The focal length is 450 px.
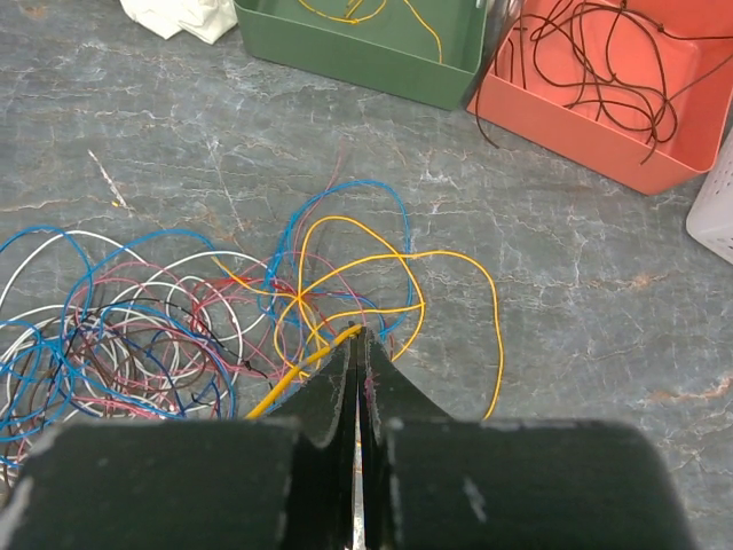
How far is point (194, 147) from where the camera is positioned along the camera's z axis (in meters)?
0.372

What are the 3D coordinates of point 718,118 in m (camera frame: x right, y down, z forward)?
(0.296, -0.131, 0.369)

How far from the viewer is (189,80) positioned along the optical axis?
1.253 feet

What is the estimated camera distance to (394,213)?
14.98 inches

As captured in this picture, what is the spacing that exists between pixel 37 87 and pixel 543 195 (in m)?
0.440

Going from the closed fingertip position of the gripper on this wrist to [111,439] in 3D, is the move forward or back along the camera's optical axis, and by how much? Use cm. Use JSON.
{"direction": "back", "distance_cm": 11.6}

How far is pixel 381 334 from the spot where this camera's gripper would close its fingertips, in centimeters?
21.3

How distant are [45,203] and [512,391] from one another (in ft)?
1.327

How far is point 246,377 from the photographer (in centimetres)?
34.2

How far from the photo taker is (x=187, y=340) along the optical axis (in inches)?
13.33

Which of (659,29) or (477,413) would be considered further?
(659,29)

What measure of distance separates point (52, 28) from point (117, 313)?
254mm

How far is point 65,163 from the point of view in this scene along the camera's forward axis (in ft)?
1.176

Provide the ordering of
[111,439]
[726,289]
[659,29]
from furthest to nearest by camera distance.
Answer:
[659,29] → [726,289] → [111,439]

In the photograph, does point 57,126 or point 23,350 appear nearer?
point 23,350

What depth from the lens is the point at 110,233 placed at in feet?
1.157

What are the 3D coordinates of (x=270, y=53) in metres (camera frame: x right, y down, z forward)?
(-0.079, -0.190, 0.378)

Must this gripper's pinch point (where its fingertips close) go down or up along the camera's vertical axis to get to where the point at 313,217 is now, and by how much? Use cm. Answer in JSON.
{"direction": "up", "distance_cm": 7.0}

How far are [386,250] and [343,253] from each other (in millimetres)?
36

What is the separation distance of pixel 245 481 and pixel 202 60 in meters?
0.429

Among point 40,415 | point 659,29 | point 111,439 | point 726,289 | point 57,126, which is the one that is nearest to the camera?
point 111,439

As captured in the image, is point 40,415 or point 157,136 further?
point 157,136

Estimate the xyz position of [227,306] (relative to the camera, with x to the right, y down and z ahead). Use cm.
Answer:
(-10.7, 2.4, 35.1)

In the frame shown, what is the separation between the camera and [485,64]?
38.2 cm

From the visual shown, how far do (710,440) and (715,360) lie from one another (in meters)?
0.068

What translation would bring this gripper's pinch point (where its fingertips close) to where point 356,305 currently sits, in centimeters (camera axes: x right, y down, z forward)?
(-0.4, 0.3, 21.5)

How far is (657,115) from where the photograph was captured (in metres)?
0.421
